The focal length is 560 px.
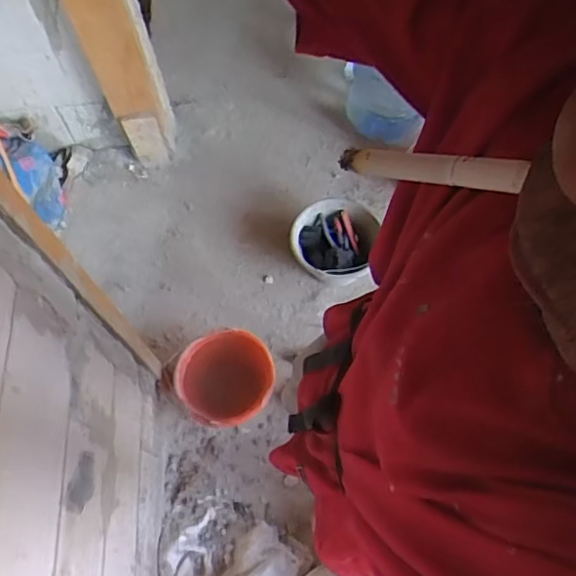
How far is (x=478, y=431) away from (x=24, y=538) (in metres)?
0.700

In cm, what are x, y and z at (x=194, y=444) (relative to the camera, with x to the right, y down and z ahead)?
(-25.5, 42.7, 152.8)

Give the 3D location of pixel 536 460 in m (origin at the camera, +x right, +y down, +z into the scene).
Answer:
(0.093, 0.065, 0.210)

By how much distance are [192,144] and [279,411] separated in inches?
38.73

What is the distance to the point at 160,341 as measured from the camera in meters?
1.640

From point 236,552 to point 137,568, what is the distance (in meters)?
0.279

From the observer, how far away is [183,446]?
1.527m

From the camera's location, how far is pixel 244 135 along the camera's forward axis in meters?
1.978

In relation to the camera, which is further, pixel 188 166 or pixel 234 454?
pixel 188 166

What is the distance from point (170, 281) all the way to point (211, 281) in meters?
0.129

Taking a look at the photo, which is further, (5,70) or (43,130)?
(43,130)

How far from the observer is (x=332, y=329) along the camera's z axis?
723 mm

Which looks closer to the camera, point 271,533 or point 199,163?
point 271,533

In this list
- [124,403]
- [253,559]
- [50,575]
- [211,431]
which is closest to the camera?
[50,575]

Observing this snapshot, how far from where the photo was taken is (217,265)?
5.809 ft

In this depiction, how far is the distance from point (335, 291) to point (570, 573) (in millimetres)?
1529

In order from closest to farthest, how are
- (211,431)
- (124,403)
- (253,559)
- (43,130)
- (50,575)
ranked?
(50,575), (124,403), (253,559), (211,431), (43,130)

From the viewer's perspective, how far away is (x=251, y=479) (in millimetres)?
1495

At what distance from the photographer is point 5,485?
686 mm

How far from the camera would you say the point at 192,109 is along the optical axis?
2101 mm

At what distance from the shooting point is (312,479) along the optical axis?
2.117ft

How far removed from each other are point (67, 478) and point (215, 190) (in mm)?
1282

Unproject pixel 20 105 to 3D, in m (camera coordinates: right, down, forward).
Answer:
(-0.835, -0.570, 1.754)
